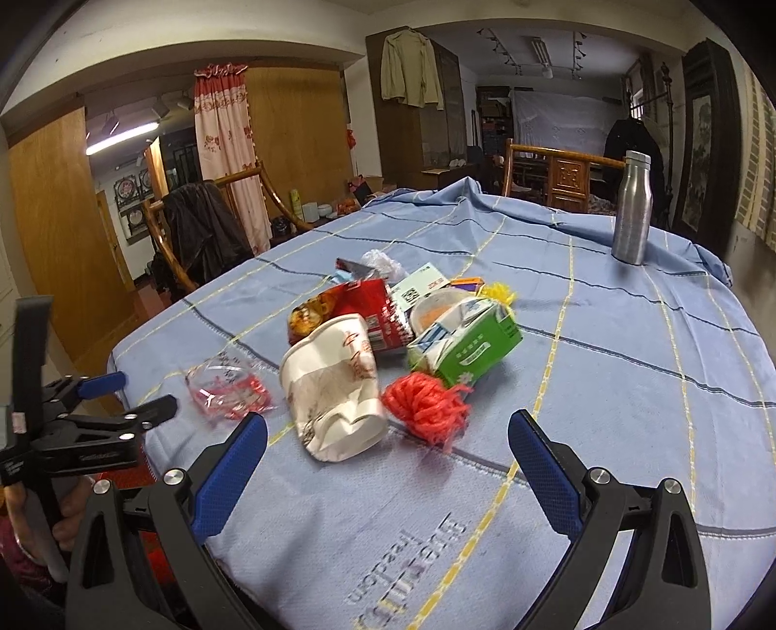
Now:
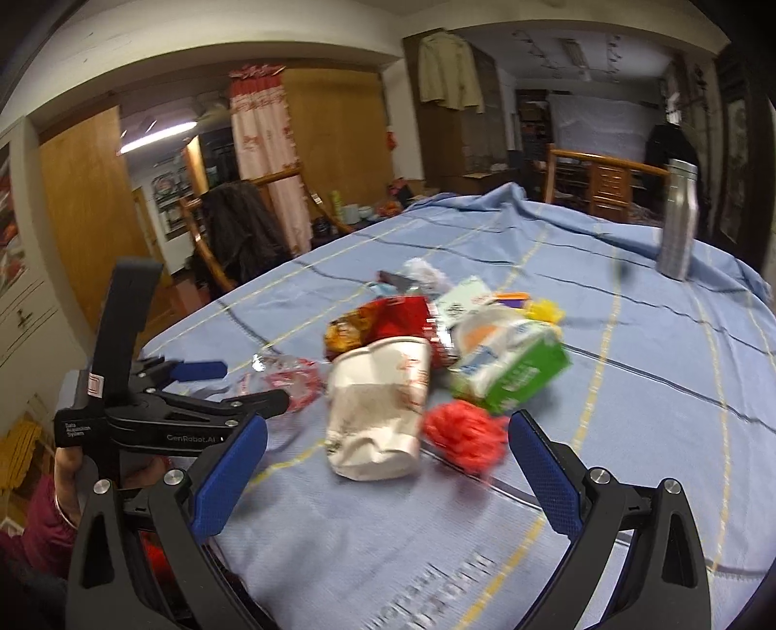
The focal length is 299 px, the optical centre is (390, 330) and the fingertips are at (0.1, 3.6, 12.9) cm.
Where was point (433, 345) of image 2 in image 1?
[392, 324]
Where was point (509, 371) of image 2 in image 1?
[463, 345]
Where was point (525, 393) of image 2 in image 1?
[479, 367]
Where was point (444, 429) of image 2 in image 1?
[402, 400]
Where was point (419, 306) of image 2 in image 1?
[377, 288]
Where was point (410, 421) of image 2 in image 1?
[368, 387]
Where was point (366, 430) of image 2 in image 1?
[333, 409]
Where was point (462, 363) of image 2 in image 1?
[419, 340]
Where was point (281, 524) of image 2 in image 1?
[257, 504]
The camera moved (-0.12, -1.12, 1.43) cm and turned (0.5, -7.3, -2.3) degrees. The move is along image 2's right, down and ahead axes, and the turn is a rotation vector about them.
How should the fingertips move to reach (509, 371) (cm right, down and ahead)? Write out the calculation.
Same point in image 1: (463, 345)
Lens distortion: too large to triangulate
Depth ≈ 16.6 cm
Right of the camera ≈ 7.1 cm
Down from the camera ≈ 2.4 cm
Offset = (right, down, depth) − fingertips = (7.1, 2.4, 16.6) − (0.1, 3.6, 12.9) = (7.0, -1.2, 3.7) cm
Would closing now pinch that exact spot? no
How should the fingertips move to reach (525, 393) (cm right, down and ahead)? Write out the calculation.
Same point in image 1: (479, 367)
Lens distortion: too large to triangulate
Depth ≈ 18.2 cm
Right of the camera ≈ 9.0 cm
Down from the camera ≈ 4.2 cm
Offset = (right, down, depth) − fingertips = (9.0, 4.2, 18.2) − (0.1, 3.6, 12.9) = (8.9, 0.6, 5.3) cm
Would closing now pinch that exact spot? no
